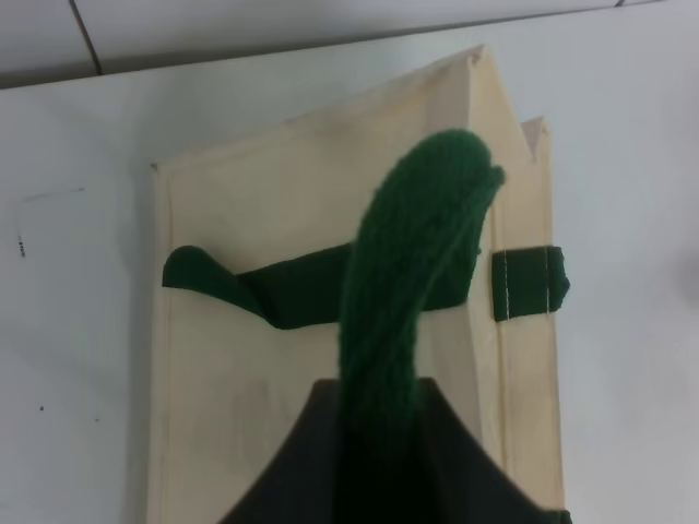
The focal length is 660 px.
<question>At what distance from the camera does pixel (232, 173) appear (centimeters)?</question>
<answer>That's 45.4 centimeters.</answer>
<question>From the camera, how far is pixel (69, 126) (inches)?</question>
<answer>Its depth is about 18.3 inches.</answer>
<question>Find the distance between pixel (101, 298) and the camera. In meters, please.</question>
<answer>Roughly 0.446 meters.</answer>
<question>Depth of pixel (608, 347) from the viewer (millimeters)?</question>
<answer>I'd say 485 millimeters.</answer>
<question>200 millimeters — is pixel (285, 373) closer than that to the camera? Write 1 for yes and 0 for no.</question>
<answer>0</answer>
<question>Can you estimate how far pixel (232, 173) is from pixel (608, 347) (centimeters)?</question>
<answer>It's about 29.7 centimeters.</answer>
